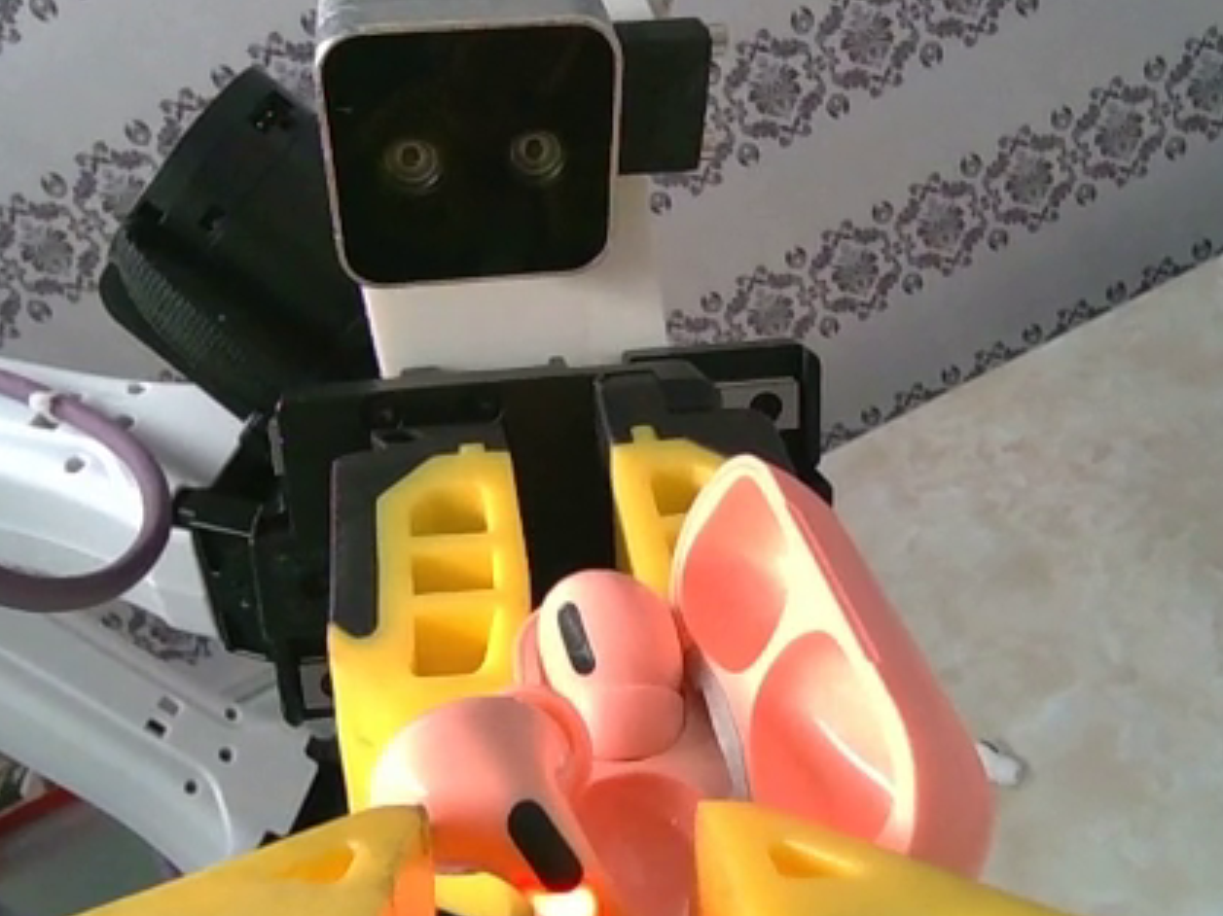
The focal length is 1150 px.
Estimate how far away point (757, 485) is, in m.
0.125
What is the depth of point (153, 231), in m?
0.258
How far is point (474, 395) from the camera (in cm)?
18.7
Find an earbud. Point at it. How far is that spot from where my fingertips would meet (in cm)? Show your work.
Where the fingertips would meet: pixel (565, 863), depth ≈ 9.3 cm
Earbud: pixel (605, 628), depth ≈ 12.1 cm
Ahead = object depth - fingertip depth = 12.1 - 9.3 = 2.8 cm
Right of the fingertips ≈ 0.4 cm
Down from the fingertips ≈ -1.4 cm
Total distance = √(ahead² + right² + down²) = √(2.8² + 0.4² + (-1.4)²) = 3.2 cm
